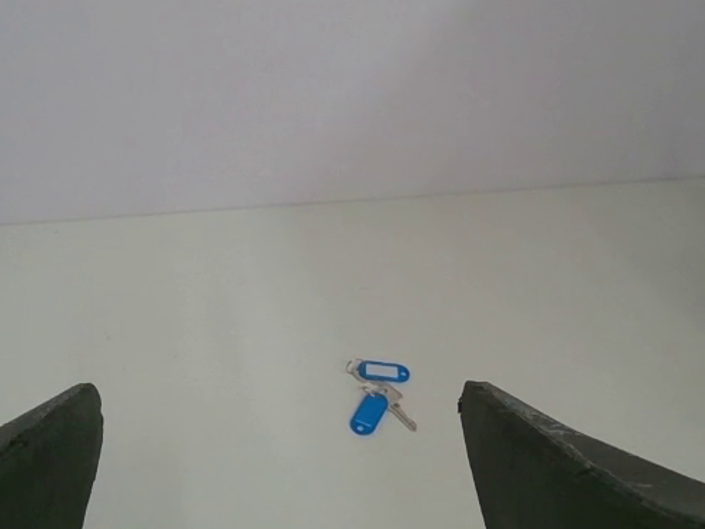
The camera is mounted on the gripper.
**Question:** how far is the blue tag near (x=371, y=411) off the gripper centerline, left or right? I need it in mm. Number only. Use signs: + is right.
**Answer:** 74

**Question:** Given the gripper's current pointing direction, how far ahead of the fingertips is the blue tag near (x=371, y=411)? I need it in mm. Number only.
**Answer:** 202

